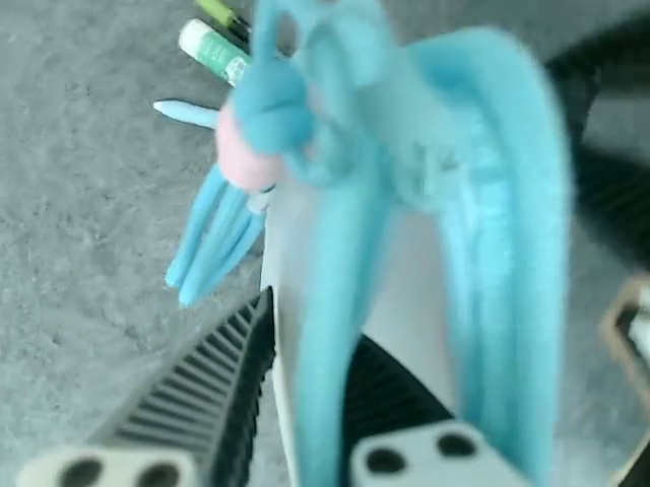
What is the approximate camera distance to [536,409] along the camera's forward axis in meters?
0.081

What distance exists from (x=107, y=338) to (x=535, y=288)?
0.271 meters

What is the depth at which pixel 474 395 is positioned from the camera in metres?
0.086

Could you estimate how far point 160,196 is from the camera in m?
0.273

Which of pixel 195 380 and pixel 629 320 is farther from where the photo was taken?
pixel 629 320

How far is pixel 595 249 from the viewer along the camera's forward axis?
0.238m

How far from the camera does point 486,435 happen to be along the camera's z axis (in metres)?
0.083

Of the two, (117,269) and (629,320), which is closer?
(629,320)

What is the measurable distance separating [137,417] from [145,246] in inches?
8.18

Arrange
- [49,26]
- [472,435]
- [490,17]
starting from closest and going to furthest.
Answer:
[472,435] → [490,17] → [49,26]

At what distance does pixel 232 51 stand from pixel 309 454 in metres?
0.217

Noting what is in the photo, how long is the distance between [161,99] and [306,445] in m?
0.236

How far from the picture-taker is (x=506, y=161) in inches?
3.23

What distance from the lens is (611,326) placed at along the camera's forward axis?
241mm

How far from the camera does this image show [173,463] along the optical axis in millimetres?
72

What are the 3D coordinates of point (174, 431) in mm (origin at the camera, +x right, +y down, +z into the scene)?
(-27, 33, 82)

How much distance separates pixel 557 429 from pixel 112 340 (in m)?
0.262

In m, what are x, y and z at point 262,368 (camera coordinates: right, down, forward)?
(-0.015, 0.030, 0.110)

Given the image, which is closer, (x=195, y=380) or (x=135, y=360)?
(x=195, y=380)

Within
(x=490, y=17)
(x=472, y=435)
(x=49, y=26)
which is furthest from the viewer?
(x=49, y=26)

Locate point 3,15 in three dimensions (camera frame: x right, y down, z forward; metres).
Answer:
(-0.200, -0.143, 0.283)

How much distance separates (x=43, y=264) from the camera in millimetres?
291

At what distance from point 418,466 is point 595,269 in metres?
0.212
